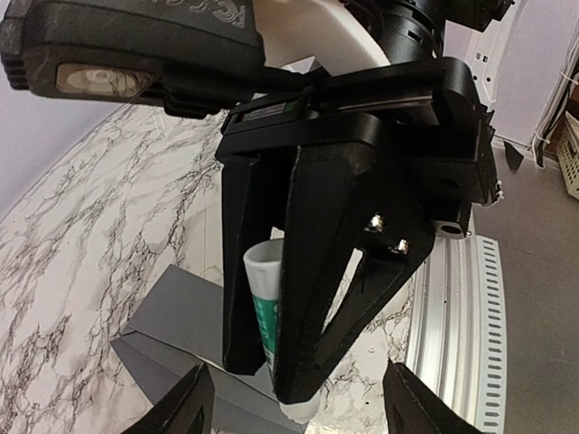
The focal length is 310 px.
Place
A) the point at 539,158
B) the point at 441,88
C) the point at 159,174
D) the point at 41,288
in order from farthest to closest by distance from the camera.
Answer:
the point at 539,158 → the point at 159,174 → the point at 41,288 → the point at 441,88

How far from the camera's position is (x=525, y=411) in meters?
0.222

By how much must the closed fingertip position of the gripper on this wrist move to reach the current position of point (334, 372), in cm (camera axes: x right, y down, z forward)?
(3.7, 9.2, 17.8)

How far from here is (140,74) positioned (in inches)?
1.97

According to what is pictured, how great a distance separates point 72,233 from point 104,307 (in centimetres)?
16.0

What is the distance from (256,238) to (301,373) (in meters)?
0.047

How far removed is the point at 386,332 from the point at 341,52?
0.937ft

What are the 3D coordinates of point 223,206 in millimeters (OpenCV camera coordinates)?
(-26, -6, 108)

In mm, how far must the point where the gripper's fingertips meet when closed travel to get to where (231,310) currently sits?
33

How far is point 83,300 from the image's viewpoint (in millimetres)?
313

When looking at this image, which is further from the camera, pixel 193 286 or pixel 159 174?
pixel 159 174

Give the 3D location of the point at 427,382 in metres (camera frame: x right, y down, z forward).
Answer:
(0.133, 0.160, 0.259)

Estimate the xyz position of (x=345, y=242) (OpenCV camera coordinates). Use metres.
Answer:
(0.013, 0.005, 0.078)

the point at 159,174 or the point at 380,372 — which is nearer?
the point at 380,372

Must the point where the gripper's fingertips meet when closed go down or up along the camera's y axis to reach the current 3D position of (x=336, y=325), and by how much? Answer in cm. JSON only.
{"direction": "up", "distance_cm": 1.7}

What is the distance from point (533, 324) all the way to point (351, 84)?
1.282 feet

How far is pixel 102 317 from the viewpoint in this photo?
0.300 meters

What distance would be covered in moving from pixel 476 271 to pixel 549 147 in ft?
1.490

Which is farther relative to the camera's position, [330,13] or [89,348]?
[89,348]

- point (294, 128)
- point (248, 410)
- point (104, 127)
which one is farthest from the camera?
point (104, 127)

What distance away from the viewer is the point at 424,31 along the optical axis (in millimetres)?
102

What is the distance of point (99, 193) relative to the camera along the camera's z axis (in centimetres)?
44.1

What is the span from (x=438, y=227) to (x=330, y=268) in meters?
0.053

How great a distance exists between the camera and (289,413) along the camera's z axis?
0.109 m

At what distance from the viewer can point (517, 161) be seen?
508 millimetres

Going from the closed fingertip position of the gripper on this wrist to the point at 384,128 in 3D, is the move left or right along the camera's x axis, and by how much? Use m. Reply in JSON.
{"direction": "right", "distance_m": 0.022}

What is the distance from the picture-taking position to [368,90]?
8.0cm
